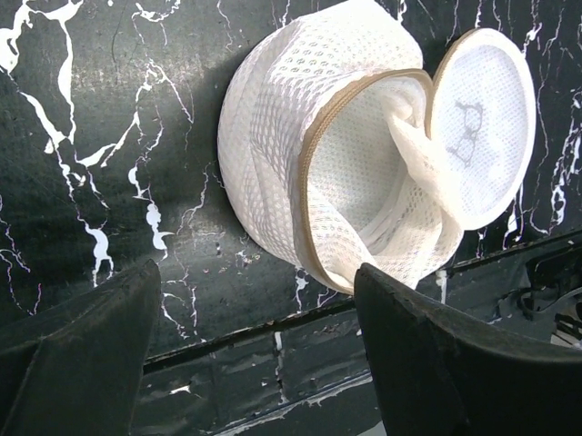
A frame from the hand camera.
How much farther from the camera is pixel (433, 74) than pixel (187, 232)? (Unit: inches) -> 3.1
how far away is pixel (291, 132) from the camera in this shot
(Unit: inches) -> 5.4
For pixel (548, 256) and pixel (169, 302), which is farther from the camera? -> pixel (548, 256)
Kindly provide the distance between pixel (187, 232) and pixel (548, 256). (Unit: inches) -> 15.6
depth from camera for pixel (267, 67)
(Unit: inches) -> 6.9
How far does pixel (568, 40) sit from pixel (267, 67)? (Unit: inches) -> 14.6
